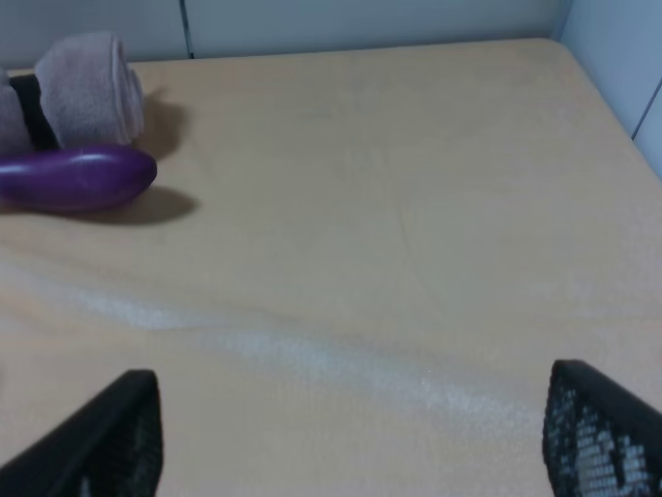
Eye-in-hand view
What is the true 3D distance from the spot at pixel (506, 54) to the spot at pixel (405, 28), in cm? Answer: Approximately 11.3 cm.
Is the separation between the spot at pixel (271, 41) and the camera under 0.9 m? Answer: Yes.
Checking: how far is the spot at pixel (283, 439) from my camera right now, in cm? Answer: Approximately 39.0 cm.
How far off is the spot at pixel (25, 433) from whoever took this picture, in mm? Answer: Approximately 399 mm.
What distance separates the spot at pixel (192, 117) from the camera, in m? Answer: Approximately 0.612 m.
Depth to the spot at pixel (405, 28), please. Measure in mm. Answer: Approximately 695 mm.
